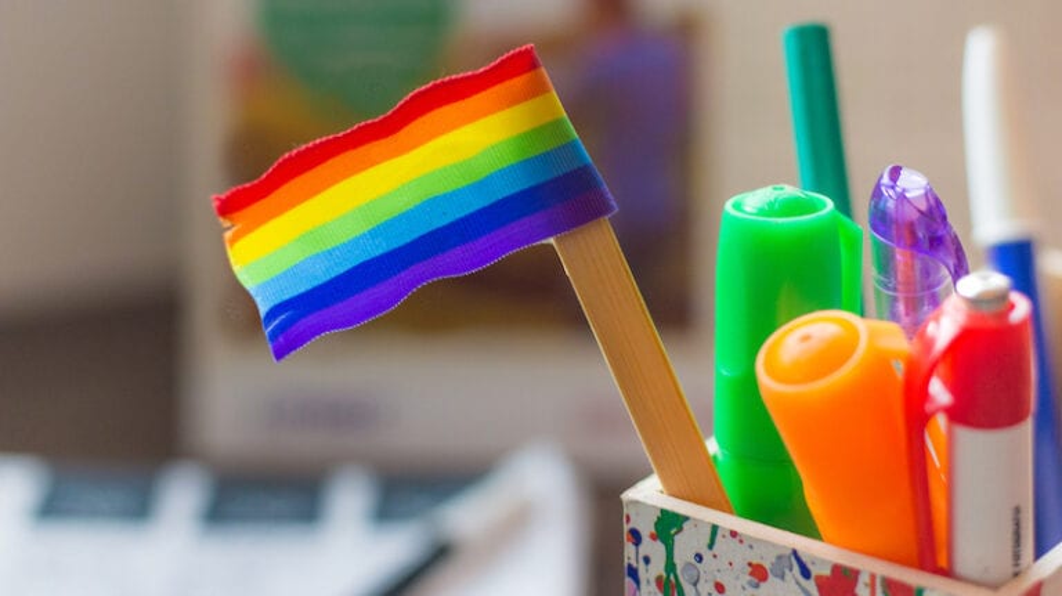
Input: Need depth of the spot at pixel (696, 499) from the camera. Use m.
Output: Around 0.386 metres
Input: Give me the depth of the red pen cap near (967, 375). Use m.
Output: Around 0.342 metres
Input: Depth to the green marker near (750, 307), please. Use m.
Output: Around 0.385 metres
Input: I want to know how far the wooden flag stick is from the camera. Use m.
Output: Around 0.370 metres
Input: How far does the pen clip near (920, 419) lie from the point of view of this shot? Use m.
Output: Around 0.352 metres
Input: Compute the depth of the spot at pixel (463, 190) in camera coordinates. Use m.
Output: Around 0.364 metres
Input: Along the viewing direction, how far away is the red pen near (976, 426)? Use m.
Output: Around 0.345 metres
